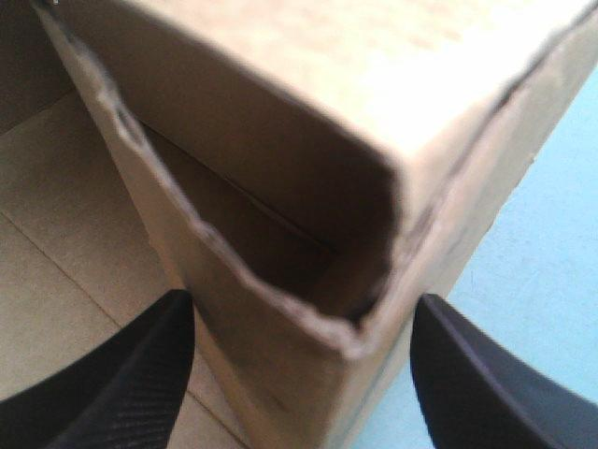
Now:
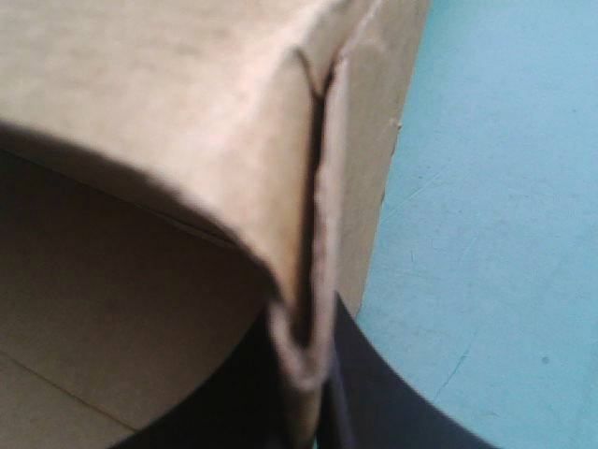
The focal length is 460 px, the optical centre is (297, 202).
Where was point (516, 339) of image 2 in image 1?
[556, 376]
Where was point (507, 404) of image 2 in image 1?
hidden
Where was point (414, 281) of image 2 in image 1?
[462, 300]
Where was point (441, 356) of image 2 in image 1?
hidden
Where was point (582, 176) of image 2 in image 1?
out of view
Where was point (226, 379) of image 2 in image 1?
on the gripper
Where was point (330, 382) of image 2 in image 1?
on the gripper
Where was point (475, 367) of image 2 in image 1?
hidden
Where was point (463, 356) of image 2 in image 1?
hidden
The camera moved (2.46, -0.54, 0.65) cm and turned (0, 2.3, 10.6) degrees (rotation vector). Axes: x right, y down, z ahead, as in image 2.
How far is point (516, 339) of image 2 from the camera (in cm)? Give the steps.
Match in image 1: (556, 376)
Lens distortion: small
Without the rotation = (556, 376) rotated by (0, -2.3, -10.6) degrees = (559, 324)
Shift in x = 559 - 516 = 43 px
Pixels from centre = 559 - 297 = 262 px
Depth = (focal length * move right - pixels from centre * move ahead) / shift = (460 * 2.46 - 262 * 0.65) / 43 = (1131.6 - 170.3) / 43 = 961.3 / 43 = 22.4 cm
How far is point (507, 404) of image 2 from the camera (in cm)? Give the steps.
Match in image 1: hidden, so can't triangulate
Depth: about 21.1 cm
